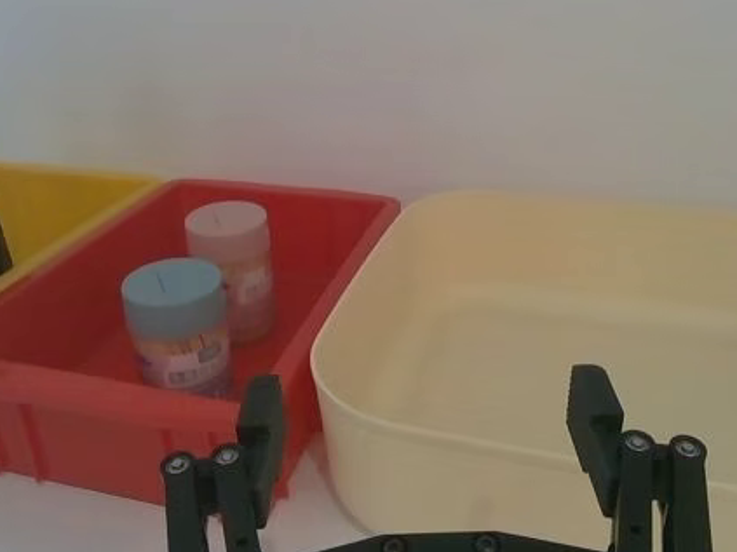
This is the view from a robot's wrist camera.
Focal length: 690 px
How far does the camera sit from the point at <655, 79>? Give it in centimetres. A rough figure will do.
It's about 42 cm away.
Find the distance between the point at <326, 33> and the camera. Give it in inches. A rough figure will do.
Maybe 19 in.
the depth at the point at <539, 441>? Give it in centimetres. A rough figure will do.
Roughly 34 cm.
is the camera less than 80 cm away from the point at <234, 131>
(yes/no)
yes
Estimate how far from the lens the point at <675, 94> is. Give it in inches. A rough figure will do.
The depth is 16 in.
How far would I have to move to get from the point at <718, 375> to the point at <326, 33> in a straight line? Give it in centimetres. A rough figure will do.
34 cm or so.
